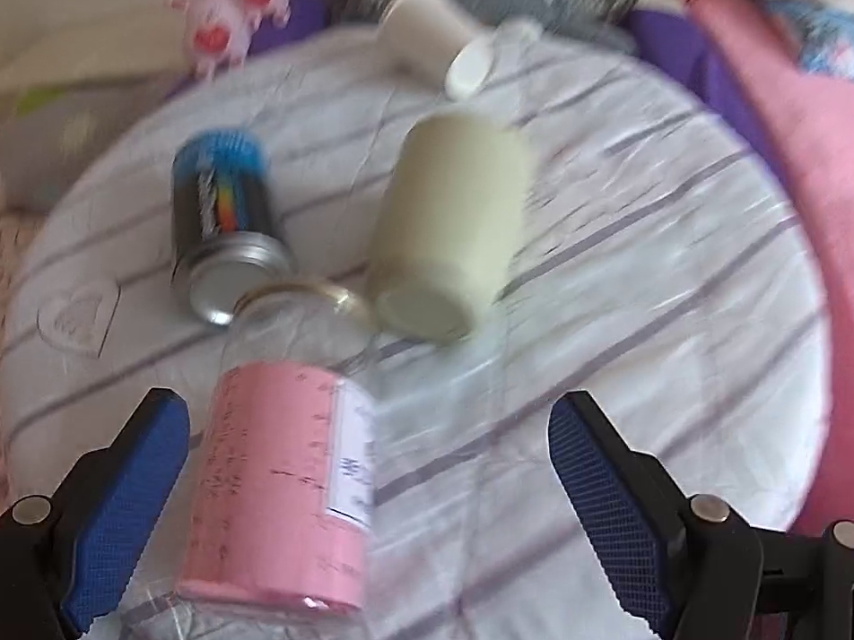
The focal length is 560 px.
The width of the beige cup at (448,225) is 2.8 inches.
In real life, the beige cup at (448,225) is about 4.7 inches long.
In the depth comparison of the white paper cup at (429,30) and the beige cup at (448,225), the closer one is the beige cup.
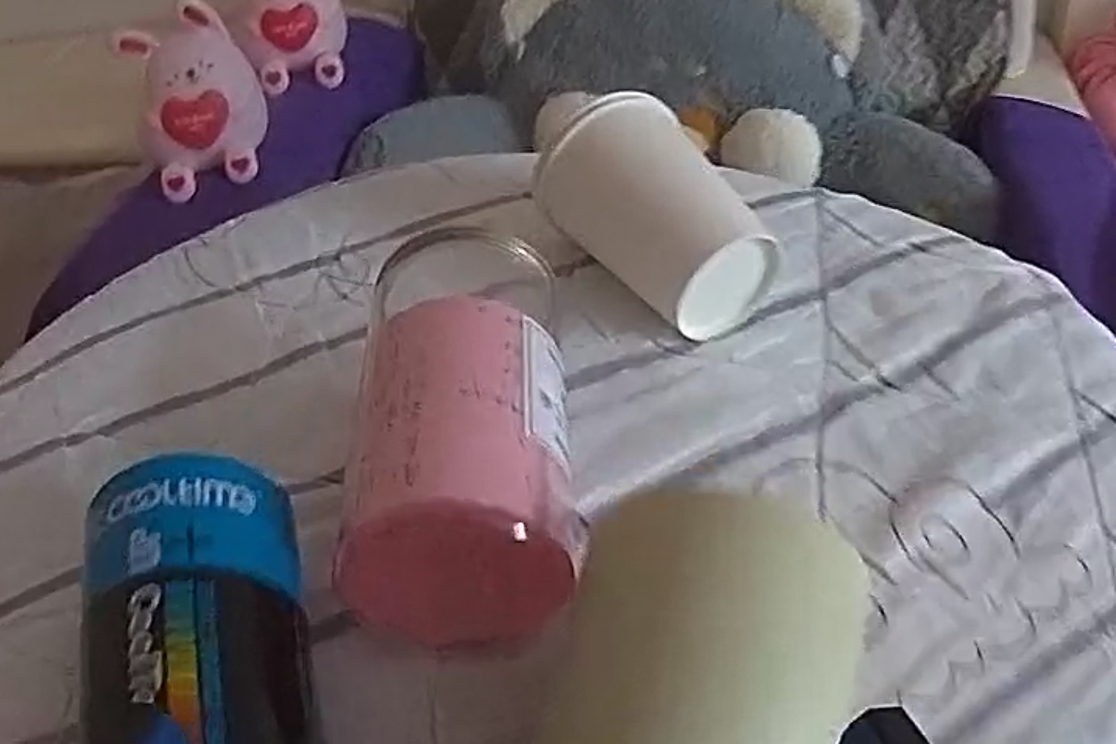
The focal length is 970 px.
The width of the white paper cup at (619,184) is 2.3 inches.
In real life, the white paper cup at (619,184) is about 4.2 inches long.
In the depth comparison of the beige cup at (705,697) and the white paper cup at (619,184), the closer one is the beige cup.
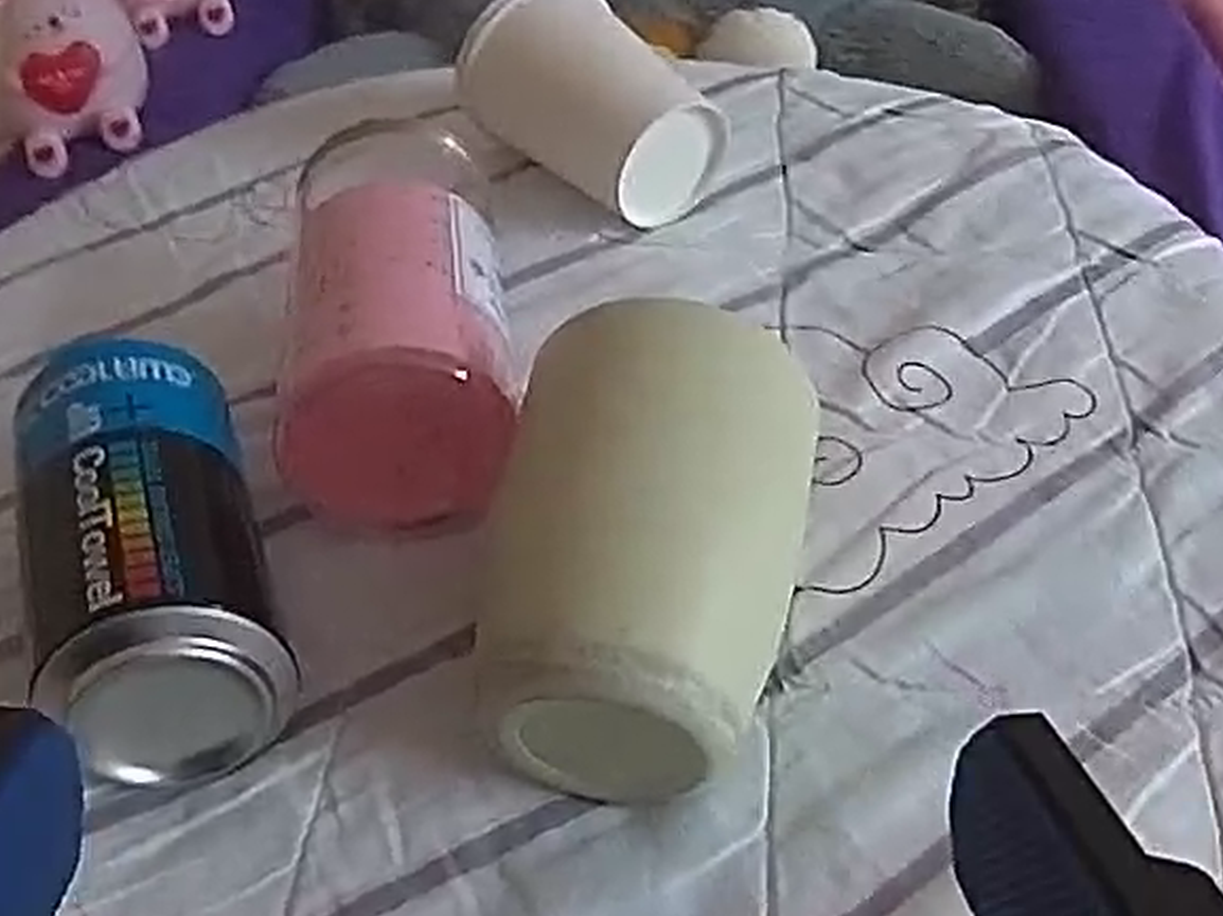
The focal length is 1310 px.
In the depth comparison of the beige cup at (645,529) and the white paper cup at (562,79), the closer one is the beige cup.
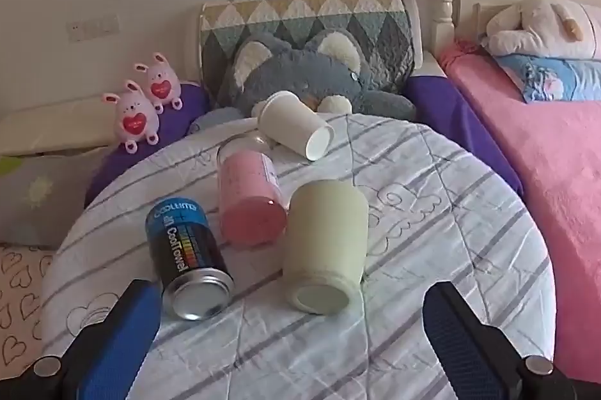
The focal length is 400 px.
In the depth comparison of the white paper cup at (288,122) and the can at (192,271), the closer one is the can.
